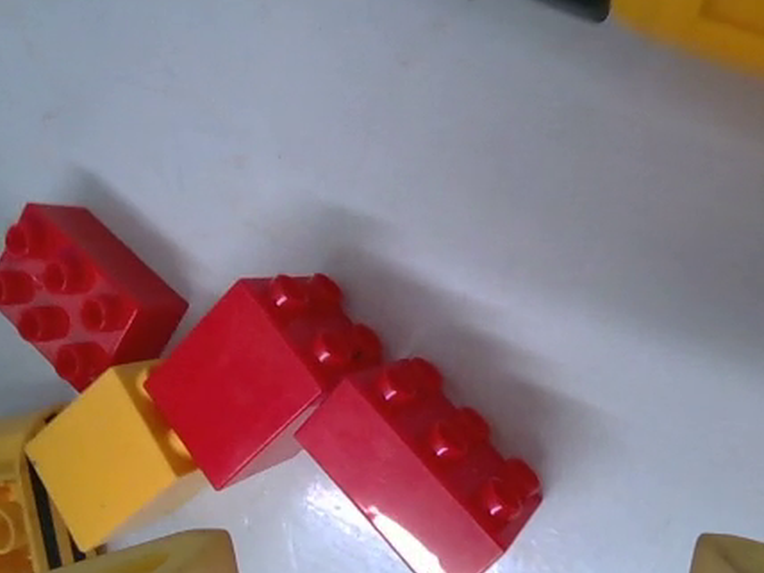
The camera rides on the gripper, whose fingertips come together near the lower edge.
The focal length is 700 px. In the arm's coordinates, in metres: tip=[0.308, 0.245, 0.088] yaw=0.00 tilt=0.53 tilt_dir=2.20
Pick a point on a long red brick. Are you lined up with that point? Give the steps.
Long red brick: pixel (431, 477)
Going straight down, the gripper lands at: (565, 449)
Gap right in the picture ≈ -0.021 m
Gap up in the picture ≈ 0.000 m
Picture right, in the arm's axes = (cos(yaw), sin(yaw)) = (cos(0.00), sin(0.00)) = (1.000, 0.000)
Picture up, in the arm's axes = (-sin(yaw), cos(yaw)) = (0.000, 1.000)
Move = gap right × picture right + gap up × picture up = -0.021 × (1.000, 0.000) + 0.000 × (0.000, 1.000) = (-0.021, 0.000) m
Target = tip + move = (0.308, 0.245) + (-0.021, 0.000) = (0.287, 0.245) m
Length of the move = √((-0.021)² + 0.000²) = 0.021 m
Lined up (within 0.02 m)? 0.021 ≥ 0.02, so no
